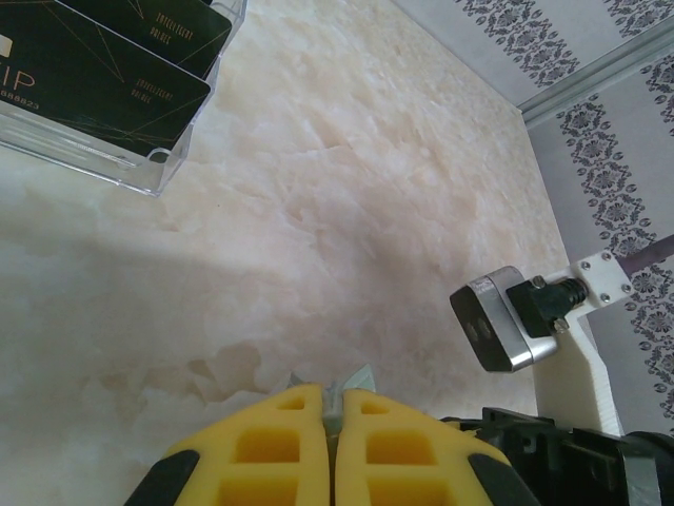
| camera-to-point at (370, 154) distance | 35.2 cm. |
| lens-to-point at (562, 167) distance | 72.6 cm. |
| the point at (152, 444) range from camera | 16.9 cm. |
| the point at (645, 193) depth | 62.9 cm. |
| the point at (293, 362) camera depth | 23.0 cm. |
